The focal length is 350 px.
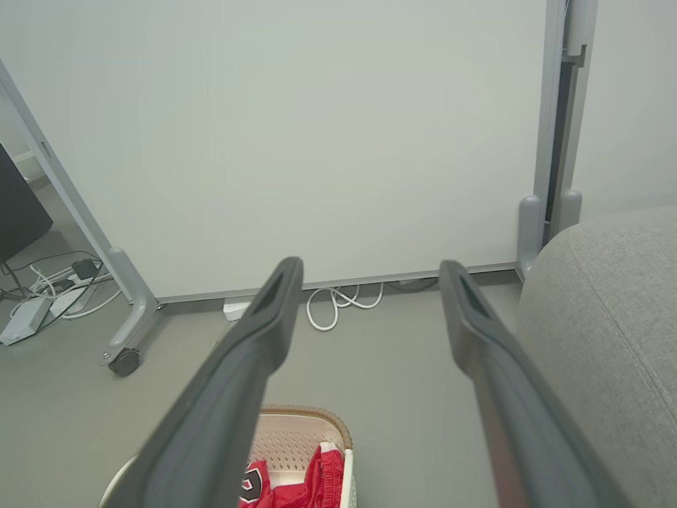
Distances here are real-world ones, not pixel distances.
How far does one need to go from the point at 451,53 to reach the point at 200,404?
625 millimetres

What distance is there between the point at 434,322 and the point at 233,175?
1.745 ft

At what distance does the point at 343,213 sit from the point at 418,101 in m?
0.266

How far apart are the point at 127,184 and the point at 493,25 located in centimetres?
76.6

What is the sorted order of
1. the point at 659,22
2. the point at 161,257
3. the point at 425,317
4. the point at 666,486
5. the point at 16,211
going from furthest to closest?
the point at 16,211 > the point at 161,257 > the point at 425,317 > the point at 659,22 > the point at 666,486

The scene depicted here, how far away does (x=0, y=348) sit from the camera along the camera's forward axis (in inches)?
42.22

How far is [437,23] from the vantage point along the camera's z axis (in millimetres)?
517

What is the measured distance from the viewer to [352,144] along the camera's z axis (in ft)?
2.125

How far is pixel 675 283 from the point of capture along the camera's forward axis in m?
0.258

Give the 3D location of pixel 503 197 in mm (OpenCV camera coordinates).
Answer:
(330, -114, 663)

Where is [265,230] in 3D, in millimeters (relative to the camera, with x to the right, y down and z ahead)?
(-162, -53, 788)

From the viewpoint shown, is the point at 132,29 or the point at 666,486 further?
the point at 132,29

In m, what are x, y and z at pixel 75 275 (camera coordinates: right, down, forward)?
(-0.927, 0.076, 1.287)

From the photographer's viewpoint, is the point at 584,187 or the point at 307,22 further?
the point at 584,187

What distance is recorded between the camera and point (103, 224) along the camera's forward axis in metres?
0.843

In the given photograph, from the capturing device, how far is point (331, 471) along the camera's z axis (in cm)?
46.2

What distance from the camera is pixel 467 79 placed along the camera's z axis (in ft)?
1.821

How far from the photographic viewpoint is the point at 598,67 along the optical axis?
1.671ft

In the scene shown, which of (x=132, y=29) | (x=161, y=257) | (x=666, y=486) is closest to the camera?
(x=666, y=486)

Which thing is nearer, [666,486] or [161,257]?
[666,486]

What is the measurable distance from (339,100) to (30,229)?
1997 millimetres

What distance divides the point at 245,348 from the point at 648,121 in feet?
2.532

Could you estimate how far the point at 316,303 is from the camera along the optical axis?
2.973ft
